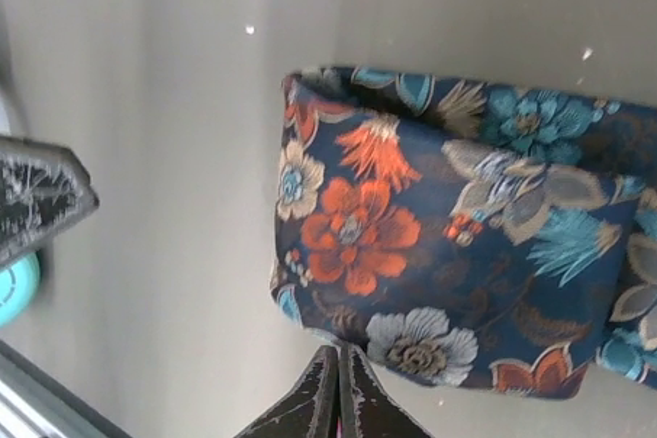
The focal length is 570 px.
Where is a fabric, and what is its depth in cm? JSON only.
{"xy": [464, 235], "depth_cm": 12.6}
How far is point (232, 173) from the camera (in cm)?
24.3
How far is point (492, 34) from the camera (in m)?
0.17
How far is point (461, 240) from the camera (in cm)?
12.6
